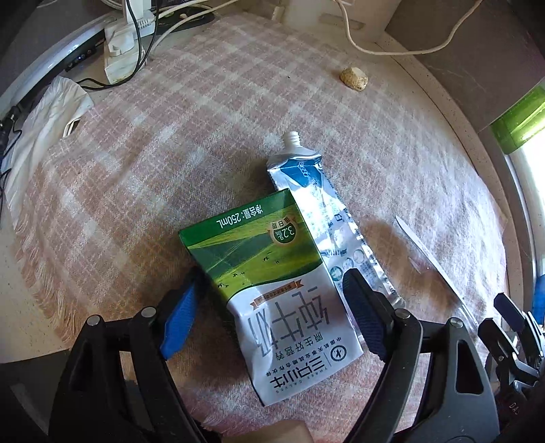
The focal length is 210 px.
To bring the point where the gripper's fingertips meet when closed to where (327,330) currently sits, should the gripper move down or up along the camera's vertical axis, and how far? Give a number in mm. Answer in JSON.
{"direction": "down", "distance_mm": 23}

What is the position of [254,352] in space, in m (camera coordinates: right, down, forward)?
(-0.009, 0.064, 0.084)

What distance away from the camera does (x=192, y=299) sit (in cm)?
9.0

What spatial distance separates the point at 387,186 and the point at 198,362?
0.707ft

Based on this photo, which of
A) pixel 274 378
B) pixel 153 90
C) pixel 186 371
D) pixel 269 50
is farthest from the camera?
pixel 269 50

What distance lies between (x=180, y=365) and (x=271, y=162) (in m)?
0.151

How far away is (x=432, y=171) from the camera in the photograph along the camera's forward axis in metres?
0.211

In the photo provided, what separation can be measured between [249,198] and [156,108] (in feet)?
0.410

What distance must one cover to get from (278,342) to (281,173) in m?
0.101

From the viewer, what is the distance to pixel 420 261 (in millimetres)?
162

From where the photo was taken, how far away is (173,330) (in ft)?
0.218

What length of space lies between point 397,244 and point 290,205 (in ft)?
0.394

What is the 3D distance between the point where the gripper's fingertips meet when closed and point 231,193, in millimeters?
61

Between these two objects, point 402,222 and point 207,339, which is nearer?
point 207,339

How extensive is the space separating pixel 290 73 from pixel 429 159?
208 mm

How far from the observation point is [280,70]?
0.653 feet

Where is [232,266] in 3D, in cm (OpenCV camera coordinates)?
(-1.9, 2.3, 9.4)

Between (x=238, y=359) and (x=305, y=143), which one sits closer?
(x=238, y=359)

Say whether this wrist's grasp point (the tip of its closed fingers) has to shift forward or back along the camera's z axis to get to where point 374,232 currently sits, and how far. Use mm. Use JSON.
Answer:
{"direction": "forward", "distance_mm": 32}

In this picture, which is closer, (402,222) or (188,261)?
(188,261)

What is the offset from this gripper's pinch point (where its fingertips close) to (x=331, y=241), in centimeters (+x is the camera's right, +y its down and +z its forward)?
(4.2, -1.6, 1.8)

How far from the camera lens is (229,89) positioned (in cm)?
17.5

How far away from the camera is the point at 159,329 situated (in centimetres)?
6.2

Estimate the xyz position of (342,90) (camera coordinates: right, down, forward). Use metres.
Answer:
(0.083, -0.153, 0.212)

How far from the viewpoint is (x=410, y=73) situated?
31.6cm

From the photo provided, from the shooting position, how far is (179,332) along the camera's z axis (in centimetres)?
7.1

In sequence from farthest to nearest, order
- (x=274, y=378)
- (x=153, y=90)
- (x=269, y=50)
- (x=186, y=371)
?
(x=269, y=50) > (x=153, y=90) > (x=186, y=371) > (x=274, y=378)
